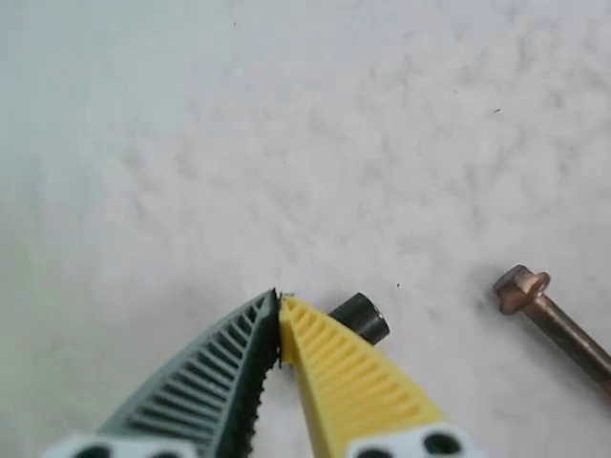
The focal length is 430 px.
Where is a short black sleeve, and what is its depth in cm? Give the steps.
Position in the image: (360, 318)
Edges: (343, 302), (387, 333)
Size in pixels = √((387 - 343)² + (333 - 302)²) = 54 px
Actual size ≈ 1.9 cm
Distance from the camera = focal length · actual size / size in pixels = 430 · 1.9 / 54 = 15.1 cm
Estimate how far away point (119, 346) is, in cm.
16.3
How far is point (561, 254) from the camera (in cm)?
16.0
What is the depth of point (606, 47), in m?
0.188
